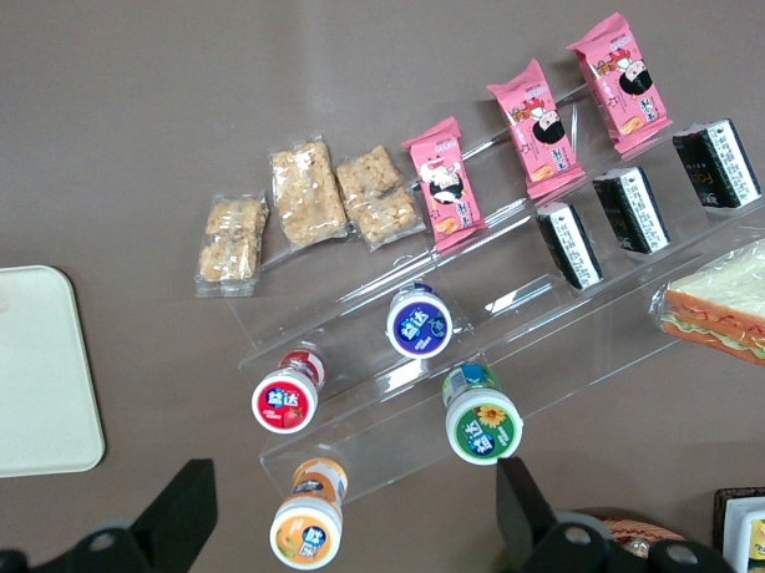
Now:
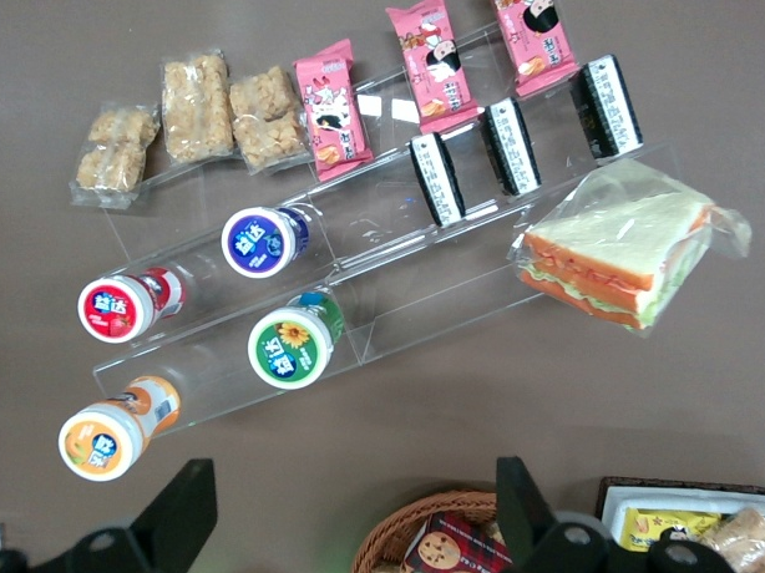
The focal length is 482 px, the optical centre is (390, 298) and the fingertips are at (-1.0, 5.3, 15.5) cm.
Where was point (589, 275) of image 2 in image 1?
[754, 330]
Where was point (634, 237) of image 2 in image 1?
out of view
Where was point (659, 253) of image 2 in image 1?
out of view
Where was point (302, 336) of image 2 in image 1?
[499, 416]
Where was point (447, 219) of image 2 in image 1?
[587, 282]
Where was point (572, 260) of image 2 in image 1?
[731, 317]
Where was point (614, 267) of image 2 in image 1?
out of view
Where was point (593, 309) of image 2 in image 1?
[757, 359]
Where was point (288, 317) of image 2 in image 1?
[484, 400]
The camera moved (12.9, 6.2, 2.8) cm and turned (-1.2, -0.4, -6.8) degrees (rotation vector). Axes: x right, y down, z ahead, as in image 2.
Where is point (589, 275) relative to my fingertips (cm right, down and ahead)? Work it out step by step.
Match in image 1: (754, 330)
Lens distortion: small
Corrected for the turn = (754, 330) rotated by (1.2, 0.4, 6.8) degrees = (753, 363)
Shift in x = 753 - 589 = 164 px
Pixels from centre = 753 - 390 = 363 px
Depth = (focal length · move right - pixels from centre · move ahead) / shift = (482 · 12.9 - 363 · 2.8) / 164 = (6217.8 - 1016.4) / 164 = 5201.4 / 164 = 31.7 cm
Right of the camera = (x - centre x) · depth / focal length = (589 - 390) · 31.7 / 482 = 13.1 cm
Down from the camera = (y - centre y) · depth / focal length = (275 - 298) · 31.7 / 482 = -1.5 cm
Offset = (right, down, depth) - fingertips = (13.1, -1.5, 31.7) - (-1.0, 5.3, 15.5) = (14.1, -6.8, 16.2) cm
Between the fingers? no
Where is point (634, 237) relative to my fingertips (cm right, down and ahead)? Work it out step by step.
Match in image 1: out of view, so can't triangulate
Depth ≈ 30.4 cm
Right of the camera ≈ 15.6 cm
Down from the camera ≈ -3.9 cm
Offset = (right, down, depth) - fingertips = (15.6, -3.9, 30.4) - (-1.0, 5.3, 15.5) = (16.6, -9.2, 14.9) cm
Between the fingers? no
